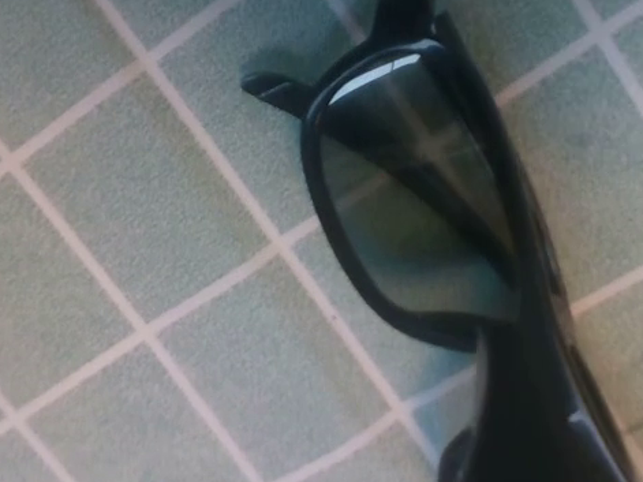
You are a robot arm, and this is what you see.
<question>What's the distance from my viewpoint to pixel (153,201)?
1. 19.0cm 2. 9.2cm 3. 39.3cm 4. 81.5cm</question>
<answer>1</answer>
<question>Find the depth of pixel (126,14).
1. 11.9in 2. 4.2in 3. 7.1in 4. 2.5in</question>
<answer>3</answer>
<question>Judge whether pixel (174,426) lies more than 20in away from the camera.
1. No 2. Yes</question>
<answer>1</answer>
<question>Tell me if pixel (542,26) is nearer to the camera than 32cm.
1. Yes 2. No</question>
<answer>1</answer>
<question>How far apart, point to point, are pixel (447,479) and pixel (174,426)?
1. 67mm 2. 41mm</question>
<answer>1</answer>
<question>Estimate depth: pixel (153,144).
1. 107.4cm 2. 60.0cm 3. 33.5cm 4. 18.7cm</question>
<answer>4</answer>
